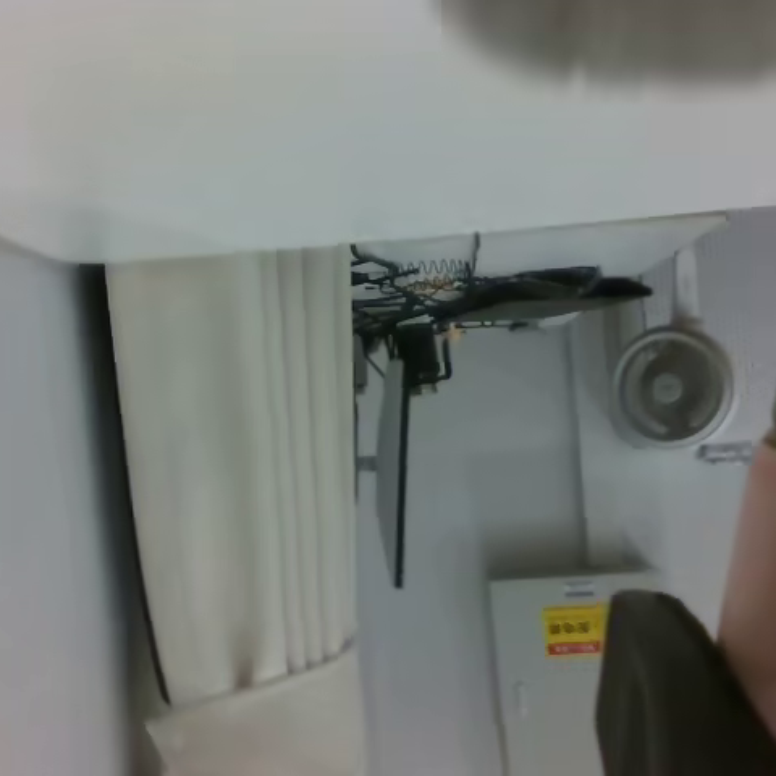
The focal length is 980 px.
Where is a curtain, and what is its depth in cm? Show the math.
Position in the image: (241, 484)
Edge pixels: (227, 256), (268, 683)
Size in pixels = sqrt((268 - 227)**2 + (683 - 256)**2) = 429 px
Actual size ~ 31.8 cm
Distance from the camera = focal length * actual size / size in pixels = 980 * 31.8 / 429 = 72.6 cm
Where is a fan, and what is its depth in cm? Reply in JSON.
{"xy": [673, 385], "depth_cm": 258.2}
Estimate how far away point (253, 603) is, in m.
0.72
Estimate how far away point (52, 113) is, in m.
0.38
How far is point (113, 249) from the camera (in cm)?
64.8
